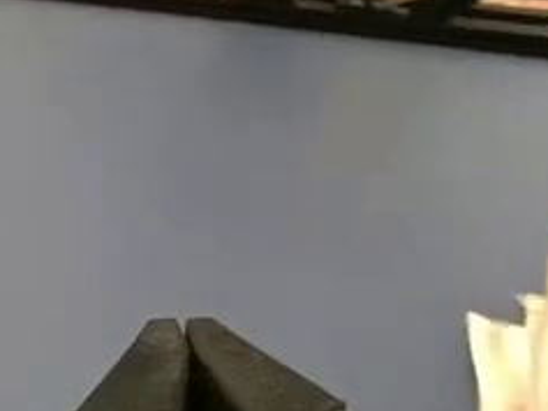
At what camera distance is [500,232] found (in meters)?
0.442

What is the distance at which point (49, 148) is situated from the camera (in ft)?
1.470

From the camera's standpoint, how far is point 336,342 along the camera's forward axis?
33.9 cm

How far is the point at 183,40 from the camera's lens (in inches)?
25.22

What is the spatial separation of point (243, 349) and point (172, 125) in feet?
1.375

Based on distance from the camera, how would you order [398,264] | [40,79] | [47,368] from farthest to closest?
[40,79] > [398,264] > [47,368]

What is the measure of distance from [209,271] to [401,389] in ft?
0.345

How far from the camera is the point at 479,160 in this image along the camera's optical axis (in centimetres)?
51.7

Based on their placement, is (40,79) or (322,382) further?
(40,79)

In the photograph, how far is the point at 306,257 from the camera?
0.394 metres

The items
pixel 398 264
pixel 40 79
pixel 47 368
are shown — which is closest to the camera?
pixel 47 368

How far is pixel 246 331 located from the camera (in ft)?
1.093

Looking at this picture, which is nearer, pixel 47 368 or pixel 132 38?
pixel 47 368

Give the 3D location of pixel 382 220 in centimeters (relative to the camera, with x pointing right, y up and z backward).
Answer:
(5.7, -0.9, -43.4)

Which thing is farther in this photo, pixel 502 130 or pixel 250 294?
pixel 502 130

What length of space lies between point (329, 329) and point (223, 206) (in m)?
0.109

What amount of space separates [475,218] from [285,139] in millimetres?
127

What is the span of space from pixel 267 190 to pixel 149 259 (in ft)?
0.337

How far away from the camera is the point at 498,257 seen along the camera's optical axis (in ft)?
1.379

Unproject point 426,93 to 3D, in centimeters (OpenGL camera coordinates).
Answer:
(11.0, 8.4, -60.3)

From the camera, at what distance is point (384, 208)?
0.447 m

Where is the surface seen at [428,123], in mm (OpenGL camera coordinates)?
(103, 56, -557)

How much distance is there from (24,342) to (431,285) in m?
0.199
